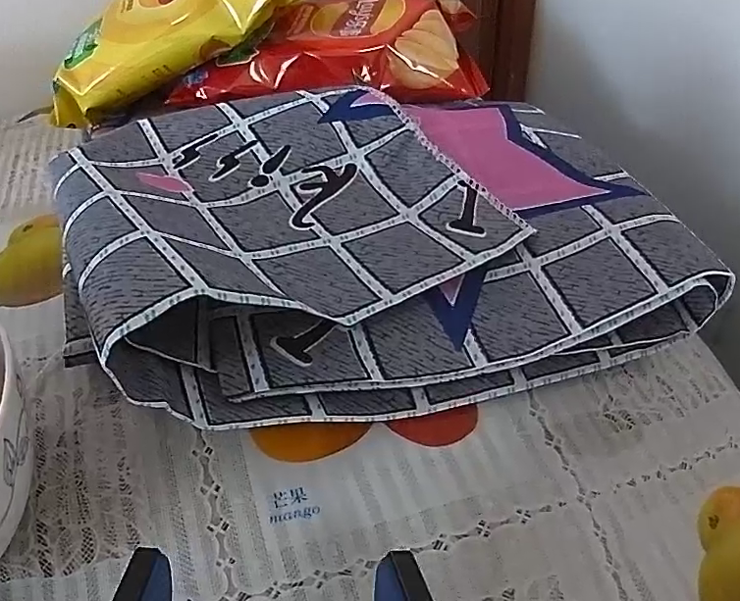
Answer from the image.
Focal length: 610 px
(1) For this photo, is the spot at pixel [132, 31] or the spot at pixel [189, 122] closer to the camera?
(1) the spot at pixel [132, 31]
(2) the spot at pixel [189, 122]
Solution: 2
(2) For this photo, is the spot at pixel [371, 586] or the spot at pixel [661, 242] closer to the camera?
(1) the spot at pixel [661, 242]
(2) the spot at pixel [371, 586]
Solution: 2
(3) For this photo, is the spot at pixel [72, 169] or the spot at pixel [301, 364] closer to the camera?
(1) the spot at pixel [72, 169]
(2) the spot at pixel [301, 364]
Solution: 2
